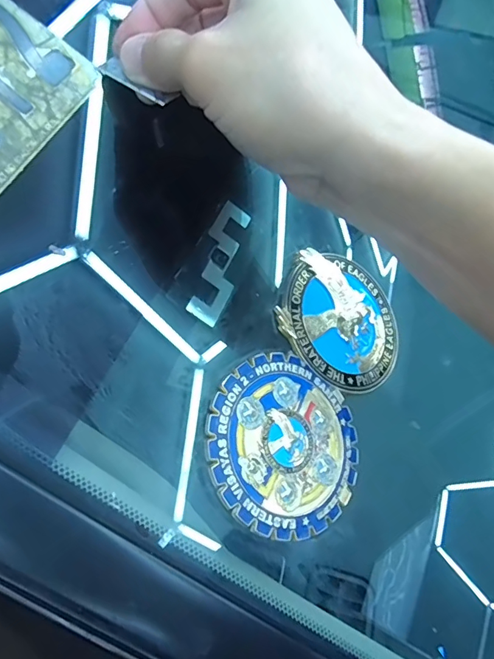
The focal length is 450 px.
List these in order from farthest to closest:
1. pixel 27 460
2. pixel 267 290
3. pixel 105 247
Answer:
pixel 267 290 → pixel 105 247 → pixel 27 460

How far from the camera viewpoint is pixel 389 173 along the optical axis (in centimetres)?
14.9

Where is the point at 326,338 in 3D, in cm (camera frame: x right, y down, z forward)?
(3.7, 0.4, 21.6)

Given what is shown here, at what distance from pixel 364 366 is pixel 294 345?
41mm

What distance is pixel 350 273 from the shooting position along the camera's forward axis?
0.24 m

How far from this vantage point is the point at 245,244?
0.21m

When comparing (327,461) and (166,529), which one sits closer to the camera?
(166,529)

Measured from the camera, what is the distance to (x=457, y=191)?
149 millimetres

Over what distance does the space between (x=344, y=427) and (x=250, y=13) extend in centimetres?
16.2

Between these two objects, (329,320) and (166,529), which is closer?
(166,529)

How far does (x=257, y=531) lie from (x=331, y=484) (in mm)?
41

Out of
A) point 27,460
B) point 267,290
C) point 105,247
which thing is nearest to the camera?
point 27,460

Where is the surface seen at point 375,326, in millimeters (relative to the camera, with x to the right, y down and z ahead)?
(66, -1, 236)

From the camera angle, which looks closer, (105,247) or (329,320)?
(105,247)

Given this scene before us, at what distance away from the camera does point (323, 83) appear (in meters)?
0.14

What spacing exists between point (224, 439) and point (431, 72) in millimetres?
1704

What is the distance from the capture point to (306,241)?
0.765 feet

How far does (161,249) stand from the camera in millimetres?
190

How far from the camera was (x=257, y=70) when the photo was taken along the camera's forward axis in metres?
0.15

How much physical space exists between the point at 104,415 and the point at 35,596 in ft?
0.18

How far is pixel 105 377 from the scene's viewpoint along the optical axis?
0.16 meters

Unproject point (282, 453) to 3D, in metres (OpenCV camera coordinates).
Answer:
(0.014, 0.051, 0.184)

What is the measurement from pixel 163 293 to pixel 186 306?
0.036ft
